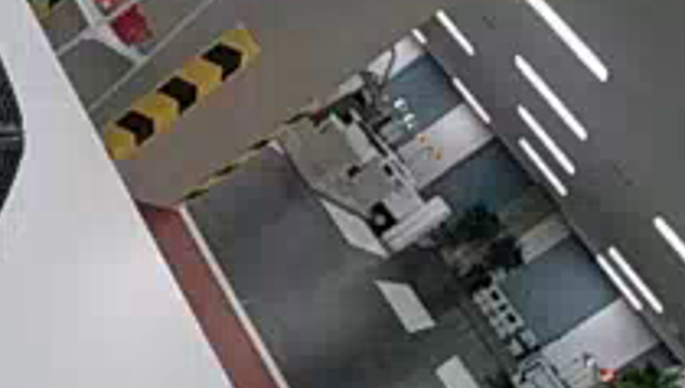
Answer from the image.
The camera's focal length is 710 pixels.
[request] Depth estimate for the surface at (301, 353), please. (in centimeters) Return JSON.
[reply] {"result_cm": 360.0}
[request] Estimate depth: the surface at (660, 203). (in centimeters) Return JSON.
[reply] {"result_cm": 759.1}
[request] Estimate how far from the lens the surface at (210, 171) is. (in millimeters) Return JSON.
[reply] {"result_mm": 2946}
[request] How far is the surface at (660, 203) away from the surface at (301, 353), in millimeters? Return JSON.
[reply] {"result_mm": 5284}
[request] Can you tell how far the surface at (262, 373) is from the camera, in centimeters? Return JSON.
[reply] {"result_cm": 297.1}
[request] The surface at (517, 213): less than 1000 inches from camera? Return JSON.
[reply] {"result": true}
